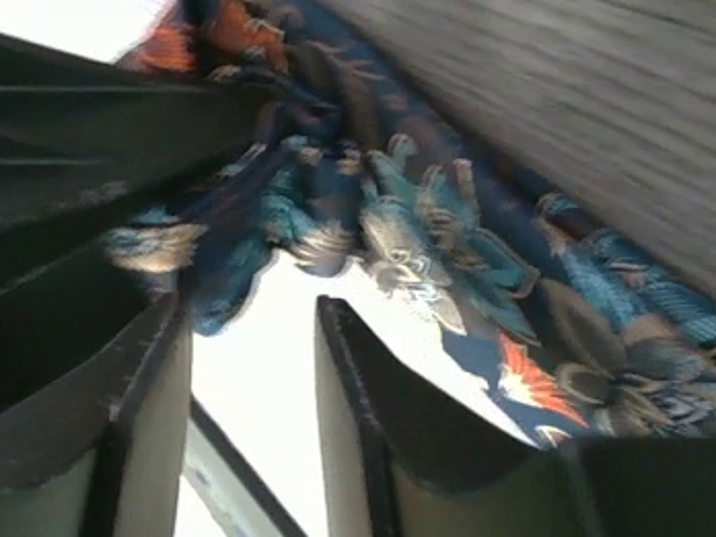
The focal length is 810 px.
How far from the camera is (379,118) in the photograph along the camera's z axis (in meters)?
0.137

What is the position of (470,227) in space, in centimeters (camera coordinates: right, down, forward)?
(1.7, -0.7, 13.1)

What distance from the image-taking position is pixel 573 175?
0.386 feet

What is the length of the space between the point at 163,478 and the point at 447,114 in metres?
0.072

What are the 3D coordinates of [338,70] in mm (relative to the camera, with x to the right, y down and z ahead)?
(-4, -35, 139)

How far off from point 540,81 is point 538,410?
5.7 cm

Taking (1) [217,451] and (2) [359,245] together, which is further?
(1) [217,451]

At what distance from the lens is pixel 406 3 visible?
0.126m

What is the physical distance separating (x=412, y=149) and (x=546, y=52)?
0.031 metres

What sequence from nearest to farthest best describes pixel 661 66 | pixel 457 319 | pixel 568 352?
pixel 661 66 < pixel 568 352 < pixel 457 319

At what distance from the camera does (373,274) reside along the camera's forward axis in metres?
0.170

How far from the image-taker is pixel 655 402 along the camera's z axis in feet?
0.387

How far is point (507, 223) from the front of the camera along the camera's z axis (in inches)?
4.92

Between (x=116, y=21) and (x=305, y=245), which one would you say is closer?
(x=305, y=245)

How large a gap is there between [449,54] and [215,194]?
0.050 meters

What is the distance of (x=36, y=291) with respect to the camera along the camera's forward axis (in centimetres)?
16.1

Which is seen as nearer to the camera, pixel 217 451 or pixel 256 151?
pixel 256 151

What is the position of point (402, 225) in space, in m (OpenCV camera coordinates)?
(0.007, -0.008, 0.144)

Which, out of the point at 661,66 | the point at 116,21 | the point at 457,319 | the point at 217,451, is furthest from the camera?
the point at 217,451

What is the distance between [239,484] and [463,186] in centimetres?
31.9

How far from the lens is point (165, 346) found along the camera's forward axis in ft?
0.357

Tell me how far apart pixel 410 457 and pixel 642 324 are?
0.054 m

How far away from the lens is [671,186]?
0.105 m
